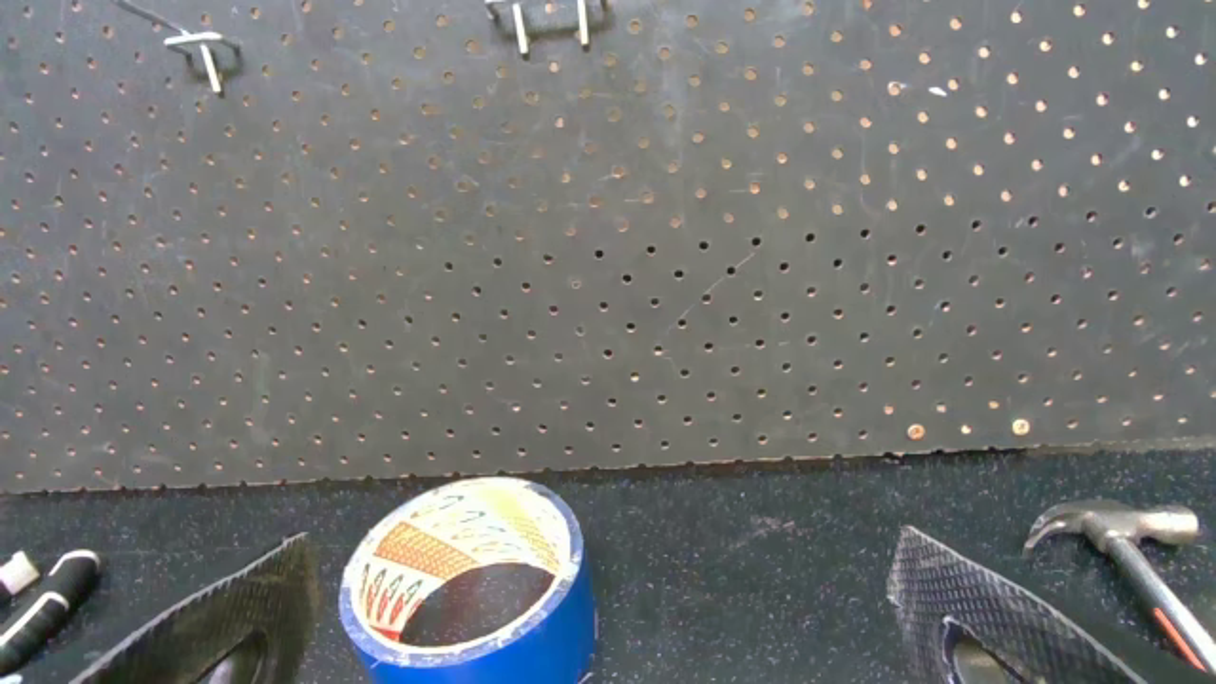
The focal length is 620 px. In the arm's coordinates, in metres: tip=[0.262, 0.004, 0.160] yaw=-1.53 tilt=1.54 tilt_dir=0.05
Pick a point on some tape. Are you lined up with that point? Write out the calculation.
Tape: pixel (466, 582)
Where the gripper would land, going straight down: below the image
Error right in the image ≈ -0.083 m
Error up in the image ≈ 0.121 m
Image right, in the arm's axes = (cos(yaw), sin(yaw)) = (cos(-1.53), sin(-1.53)) = (0.041, -0.999)
Image up, in the arm's axes = (-sin(yaw), cos(yaw)) = (0.999, 0.041)
Move = error right · image right + error up · image up = -0.083 · (0.041, -0.999) + 0.121 · (0.999, 0.041) = (0.117, 0.088) m
New position = tip + move = (0.262, 0.004) + (0.117, 0.088) = (0.379, 0.092) m
Distance to move = √(0.117² + 0.088²) = 0.146 m
Lined up (within 0.02 m)? 0.146 ≥ 0.02, so no
